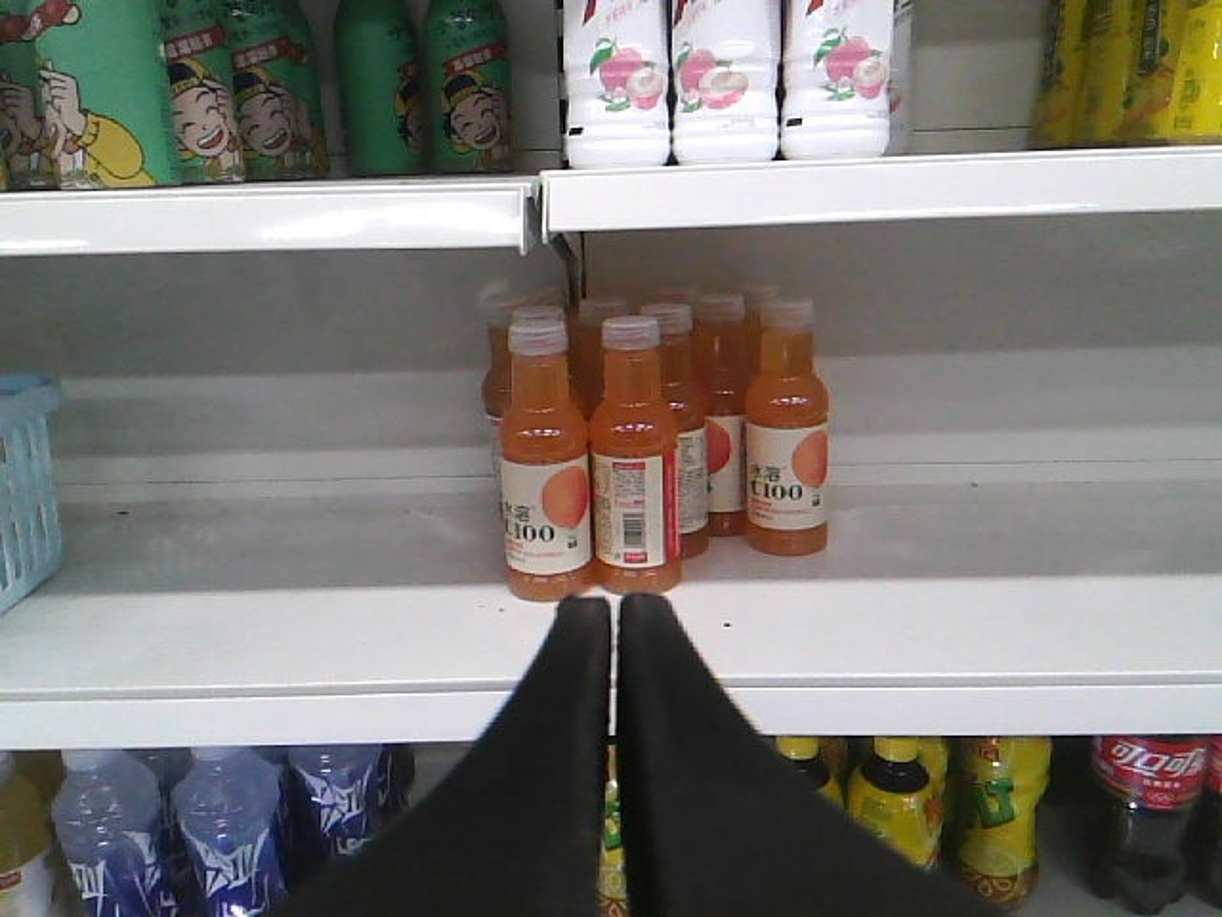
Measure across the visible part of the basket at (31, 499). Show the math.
Physical size ≈ 16.0 cm
Endpoints: (31, 375), (31, 591)
Apparent size = 591 - 375 = 216 px
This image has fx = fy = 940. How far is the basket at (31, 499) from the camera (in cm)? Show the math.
Distance from the camera = focal length * physical size / apparent size = 940 * 16.0 / 216 = 69.6 cm
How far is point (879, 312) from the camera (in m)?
0.843
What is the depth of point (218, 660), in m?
0.614
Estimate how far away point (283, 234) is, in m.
0.490
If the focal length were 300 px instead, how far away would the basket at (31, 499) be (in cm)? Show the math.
Distance from the camera = focal length * physical size / apparent size = 300 * 16.0 / 216 = 22.2 cm
